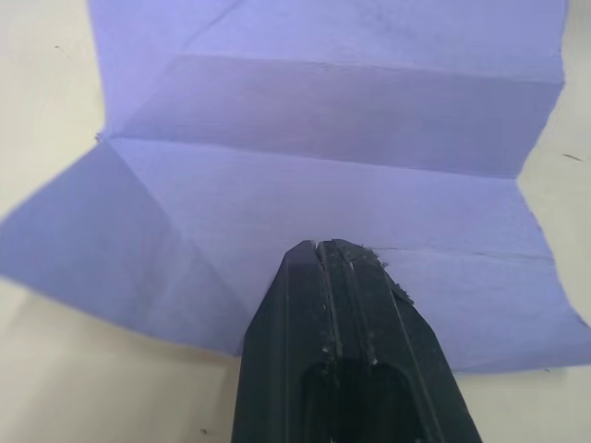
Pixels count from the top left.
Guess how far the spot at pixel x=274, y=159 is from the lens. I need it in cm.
12.7
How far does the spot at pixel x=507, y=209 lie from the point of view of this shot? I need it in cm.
11.4
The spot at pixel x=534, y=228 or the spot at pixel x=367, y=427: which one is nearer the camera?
spot at pixel x=367, y=427
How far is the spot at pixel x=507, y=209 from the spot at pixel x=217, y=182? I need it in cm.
9.4
